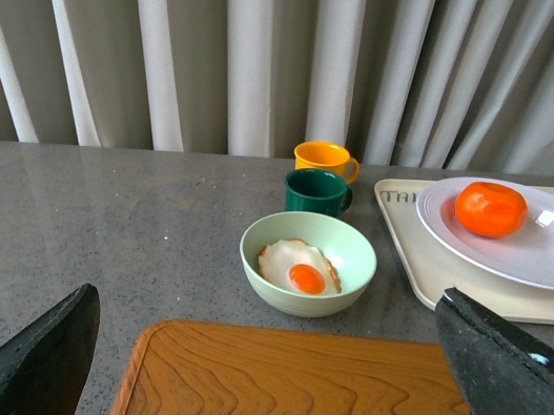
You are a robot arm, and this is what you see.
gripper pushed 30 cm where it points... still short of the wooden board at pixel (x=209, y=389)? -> No.
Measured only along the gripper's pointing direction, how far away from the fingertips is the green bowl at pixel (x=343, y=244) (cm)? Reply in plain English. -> Only counting the approach direction, the green bowl at pixel (x=343, y=244) is forward of the fingertip plane by 28.6 cm.
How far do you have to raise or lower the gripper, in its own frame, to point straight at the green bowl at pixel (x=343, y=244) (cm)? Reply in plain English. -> The TCP, moving up or down in the gripper's frame to center on the green bowl at pixel (x=343, y=244), needs to go 18.1 cm down.
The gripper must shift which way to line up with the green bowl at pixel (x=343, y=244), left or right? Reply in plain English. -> Relative to my fingers, the green bowl at pixel (x=343, y=244) is on my right.
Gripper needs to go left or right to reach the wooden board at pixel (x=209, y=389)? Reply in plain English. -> Aligning the TCP with the wooden board at pixel (x=209, y=389) requires a shift to the left.
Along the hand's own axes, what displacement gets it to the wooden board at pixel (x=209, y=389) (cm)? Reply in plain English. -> The fingertips will meet the wooden board at pixel (x=209, y=389) after a gripper-frame move of 2.1 cm left, 21.0 cm down and 13.3 cm forward.
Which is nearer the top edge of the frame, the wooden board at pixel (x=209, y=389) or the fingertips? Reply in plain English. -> The fingertips are closer to the top edge than the wooden board at pixel (x=209, y=389).
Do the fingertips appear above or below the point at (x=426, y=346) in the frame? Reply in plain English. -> The fingertips appear above the point at (x=426, y=346) in the frame.
